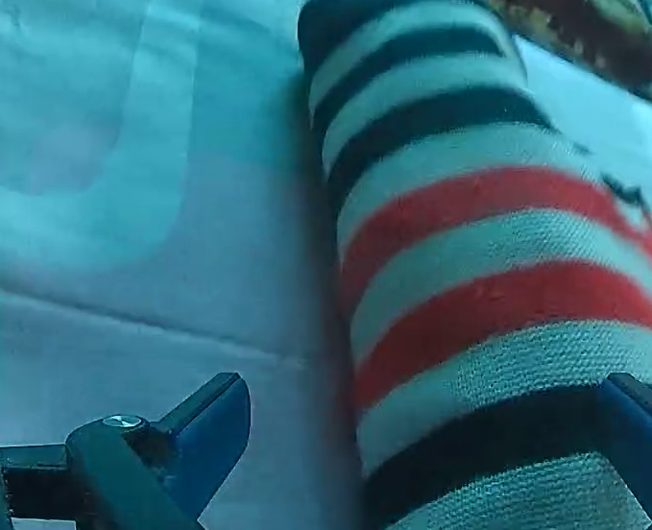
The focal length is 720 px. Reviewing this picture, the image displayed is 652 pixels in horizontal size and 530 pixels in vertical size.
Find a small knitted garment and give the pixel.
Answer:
(476, 243)

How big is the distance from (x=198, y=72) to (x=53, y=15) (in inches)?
2.38

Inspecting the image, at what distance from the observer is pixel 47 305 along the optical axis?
0.621 ft

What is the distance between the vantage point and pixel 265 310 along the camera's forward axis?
231 mm

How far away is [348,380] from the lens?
234 mm

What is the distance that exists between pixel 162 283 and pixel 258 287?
0.034 m

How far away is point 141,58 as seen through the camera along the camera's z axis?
24.9 cm

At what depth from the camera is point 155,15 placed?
0.264 metres

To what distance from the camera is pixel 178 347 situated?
20.8cm

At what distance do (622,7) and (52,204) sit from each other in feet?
4.469

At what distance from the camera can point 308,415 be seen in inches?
8.65

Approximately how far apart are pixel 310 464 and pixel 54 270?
0.094m

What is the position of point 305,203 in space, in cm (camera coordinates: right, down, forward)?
(-0.8, -2.3, 26.3)

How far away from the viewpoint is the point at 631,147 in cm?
42.8

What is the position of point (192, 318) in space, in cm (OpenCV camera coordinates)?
(-4.1, 1.6, 21.5)
